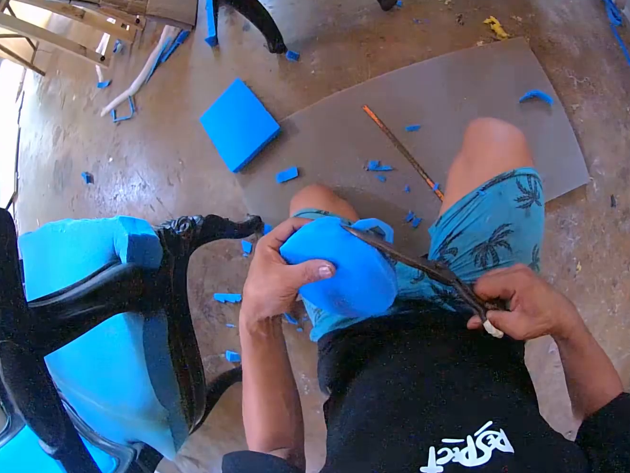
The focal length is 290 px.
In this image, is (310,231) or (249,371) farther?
(249,371)

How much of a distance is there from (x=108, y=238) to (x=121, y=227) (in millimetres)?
32

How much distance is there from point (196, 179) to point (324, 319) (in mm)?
603

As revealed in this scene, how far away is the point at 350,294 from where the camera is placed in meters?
0.306

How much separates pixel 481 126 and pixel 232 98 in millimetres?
641

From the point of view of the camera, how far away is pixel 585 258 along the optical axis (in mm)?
559

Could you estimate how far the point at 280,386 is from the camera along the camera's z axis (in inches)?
13.20

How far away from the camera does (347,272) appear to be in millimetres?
285

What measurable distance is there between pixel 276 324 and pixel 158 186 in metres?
0.767

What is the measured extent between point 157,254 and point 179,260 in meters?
0.058

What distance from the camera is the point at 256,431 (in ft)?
1.064

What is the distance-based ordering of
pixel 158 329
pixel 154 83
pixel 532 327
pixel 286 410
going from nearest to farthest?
pixel 532 327, pixel 286 410, pixel 158 329, pixel 154 83

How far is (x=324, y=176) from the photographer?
0.698 m

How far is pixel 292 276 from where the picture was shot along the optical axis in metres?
0.294

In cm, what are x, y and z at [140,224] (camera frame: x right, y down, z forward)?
(-24.7, -1.7, 35.9)

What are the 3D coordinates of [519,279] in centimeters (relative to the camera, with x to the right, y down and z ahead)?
(20.5, 4.4, 24.0)

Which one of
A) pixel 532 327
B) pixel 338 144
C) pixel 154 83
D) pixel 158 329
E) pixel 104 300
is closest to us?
pixel 532 327

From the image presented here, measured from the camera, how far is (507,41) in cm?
53.8

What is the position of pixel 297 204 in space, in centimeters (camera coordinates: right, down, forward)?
(-3.9, -7.0, 64.4)

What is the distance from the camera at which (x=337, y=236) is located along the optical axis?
26.9cm

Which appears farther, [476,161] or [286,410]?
[476,161]

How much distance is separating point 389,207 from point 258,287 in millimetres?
454
